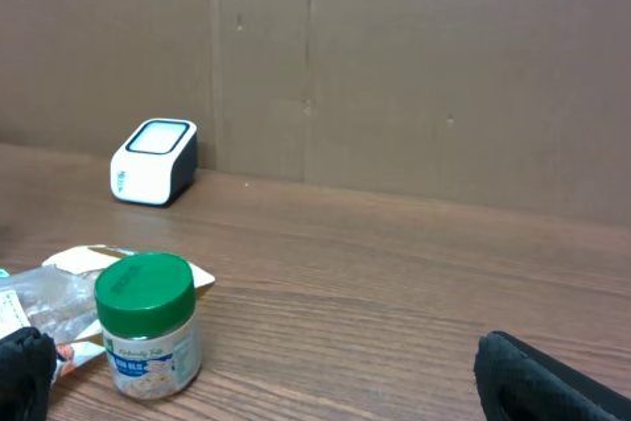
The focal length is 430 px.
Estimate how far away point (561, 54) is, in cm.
49.0
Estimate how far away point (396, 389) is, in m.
0.312
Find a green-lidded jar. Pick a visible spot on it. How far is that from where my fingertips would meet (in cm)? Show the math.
Where the fingertips would meet: at (272, 352), depth ≈ 9.5 cm
Green-lidded jar: at (143, 287), depth ≈ 28.5 cm
Ahead = object depth − fingertip depth = 28.5 − 9.5 = 19.0 cm
Right of the fingertips ≈ -8.6 cm
Down from the fingertips ≈ 2.6 cm
Distance = √(ahead² + right² + down²) = √(19.0² + (-8.6)² + 2.6²) = 21.0 cm
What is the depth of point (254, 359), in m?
0.338
